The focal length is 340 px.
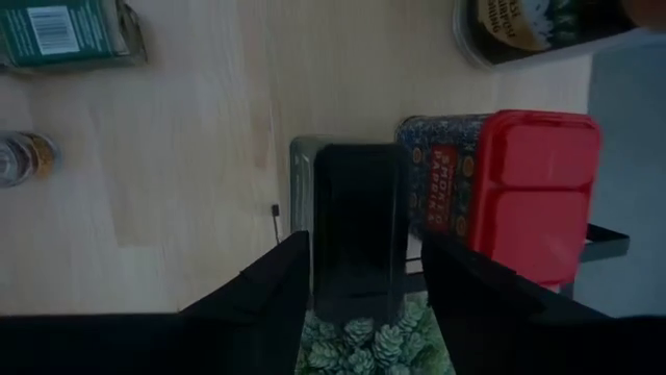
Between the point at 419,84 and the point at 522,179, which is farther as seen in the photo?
the point at 419,84

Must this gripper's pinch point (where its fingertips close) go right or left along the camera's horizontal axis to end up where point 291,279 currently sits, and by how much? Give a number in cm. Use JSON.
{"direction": "left", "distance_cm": 2.1}

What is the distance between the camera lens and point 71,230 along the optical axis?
11.42 inches

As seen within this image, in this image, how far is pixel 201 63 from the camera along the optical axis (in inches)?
11.38

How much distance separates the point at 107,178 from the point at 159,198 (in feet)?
0.146

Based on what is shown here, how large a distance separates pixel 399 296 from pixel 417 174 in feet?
0.221

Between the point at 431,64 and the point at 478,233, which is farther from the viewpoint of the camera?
the point at 431,64

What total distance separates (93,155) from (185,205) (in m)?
0.085

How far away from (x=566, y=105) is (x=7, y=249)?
43.7 centimetres

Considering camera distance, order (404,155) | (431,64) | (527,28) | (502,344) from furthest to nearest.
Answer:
(431,64)
(527,28)
(404,155)
(502,344)

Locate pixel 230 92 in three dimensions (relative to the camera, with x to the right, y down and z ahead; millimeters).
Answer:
(-93, -86, 298)

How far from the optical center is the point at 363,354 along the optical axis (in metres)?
0.245

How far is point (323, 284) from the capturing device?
4.13 inches

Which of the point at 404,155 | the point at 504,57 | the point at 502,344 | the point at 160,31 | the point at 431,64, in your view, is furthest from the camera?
the point at 160,31

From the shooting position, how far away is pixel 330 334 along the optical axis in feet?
0.867

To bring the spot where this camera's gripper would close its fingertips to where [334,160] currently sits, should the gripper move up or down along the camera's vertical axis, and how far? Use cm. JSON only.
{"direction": "up", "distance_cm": 2.7}

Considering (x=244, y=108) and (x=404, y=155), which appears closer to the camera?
(x=404, y=155)

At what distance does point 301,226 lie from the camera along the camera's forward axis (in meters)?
0.128

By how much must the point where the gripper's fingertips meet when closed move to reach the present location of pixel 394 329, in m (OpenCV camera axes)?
(0.033, 0.086, 0.142)

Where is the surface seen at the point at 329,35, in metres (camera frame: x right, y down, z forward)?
(-0.003, -0.077, 0.168)

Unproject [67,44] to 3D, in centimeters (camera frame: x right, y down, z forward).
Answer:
(-18.5, -10.0, 23.0)

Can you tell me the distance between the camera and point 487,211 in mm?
115

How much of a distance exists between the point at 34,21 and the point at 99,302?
0.757 feet

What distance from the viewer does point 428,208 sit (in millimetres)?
149

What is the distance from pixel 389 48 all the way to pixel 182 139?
0.205 metres

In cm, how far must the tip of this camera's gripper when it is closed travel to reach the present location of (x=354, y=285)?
1.3

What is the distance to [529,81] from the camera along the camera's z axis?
0.197 meters
